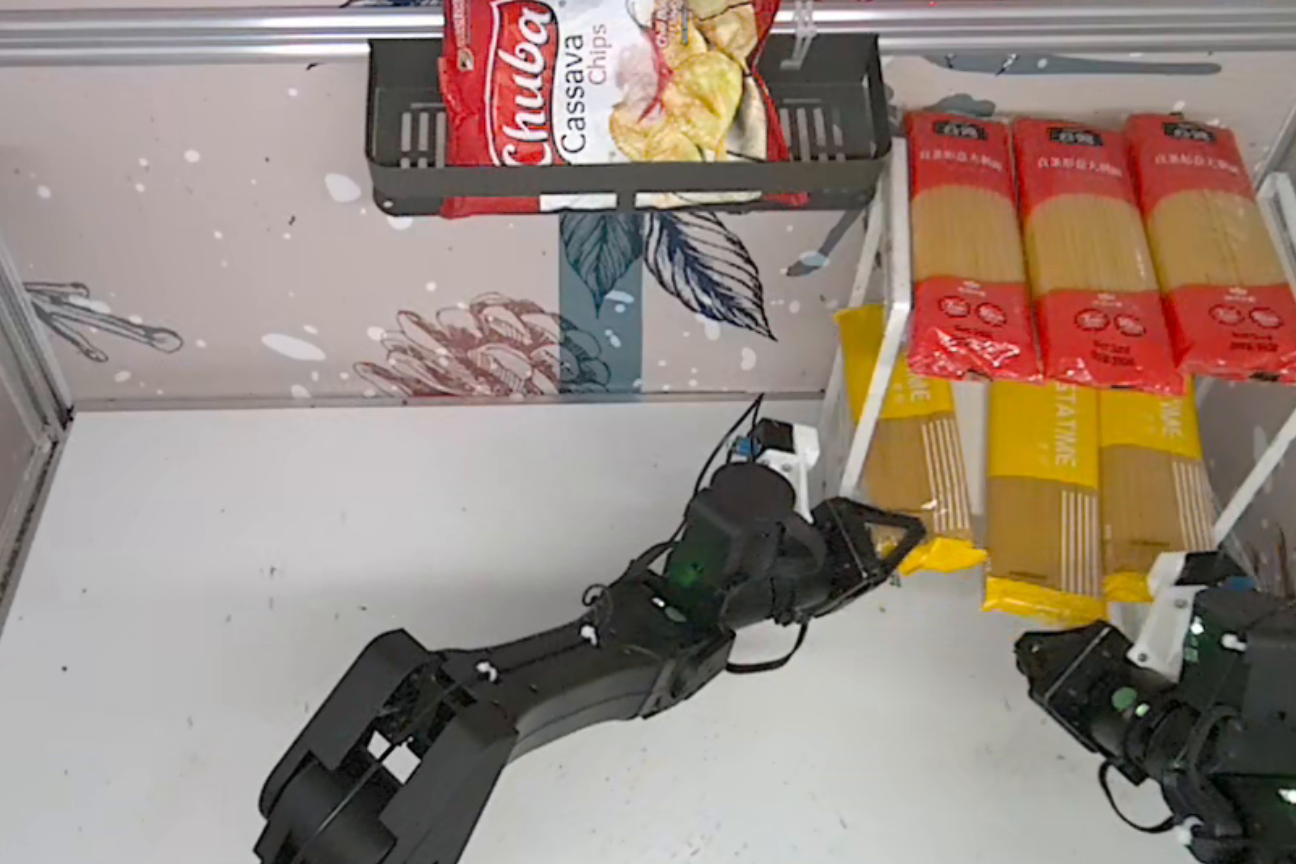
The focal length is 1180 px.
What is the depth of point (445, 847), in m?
0.57
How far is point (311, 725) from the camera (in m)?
0.60
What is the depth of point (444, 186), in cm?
93.1
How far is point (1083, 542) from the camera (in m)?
0.89
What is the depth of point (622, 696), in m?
0.71
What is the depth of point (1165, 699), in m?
0.69
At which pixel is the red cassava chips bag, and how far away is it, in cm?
(654, 70), 88.8 cm
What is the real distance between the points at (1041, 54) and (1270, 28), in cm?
17.2
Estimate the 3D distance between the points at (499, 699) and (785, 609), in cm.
29.5
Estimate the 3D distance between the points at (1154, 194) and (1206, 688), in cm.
42.3
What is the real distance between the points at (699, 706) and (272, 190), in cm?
63.1
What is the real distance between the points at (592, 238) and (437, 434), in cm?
27.1
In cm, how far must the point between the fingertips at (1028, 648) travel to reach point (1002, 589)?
4.5
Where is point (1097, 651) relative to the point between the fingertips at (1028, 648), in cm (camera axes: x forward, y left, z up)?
-10.9, 0.1, 1.2
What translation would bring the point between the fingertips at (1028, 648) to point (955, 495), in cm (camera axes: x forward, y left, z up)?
5.6, 3.3, 10.9
